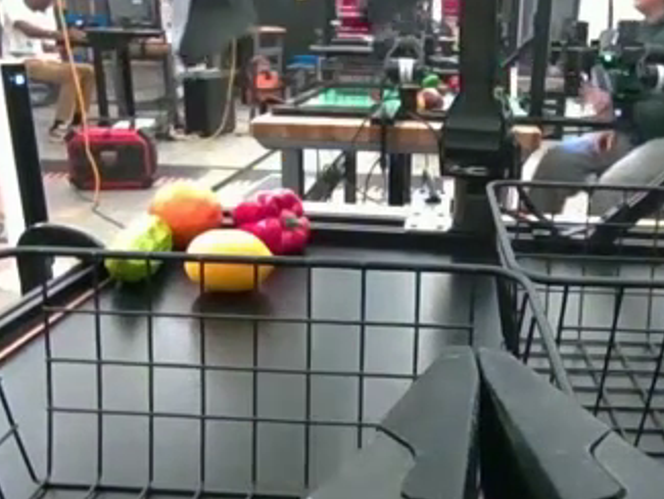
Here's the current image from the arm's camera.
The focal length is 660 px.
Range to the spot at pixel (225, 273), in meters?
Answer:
0.644m
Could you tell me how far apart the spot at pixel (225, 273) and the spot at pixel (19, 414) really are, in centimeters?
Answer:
23.5cm
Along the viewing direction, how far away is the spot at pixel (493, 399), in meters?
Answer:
0.084m
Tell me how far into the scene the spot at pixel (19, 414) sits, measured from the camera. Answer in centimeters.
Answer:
44.8cm
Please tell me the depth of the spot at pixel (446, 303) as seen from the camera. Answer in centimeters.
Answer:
60.2cm
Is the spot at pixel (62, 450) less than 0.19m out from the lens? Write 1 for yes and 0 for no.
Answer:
0
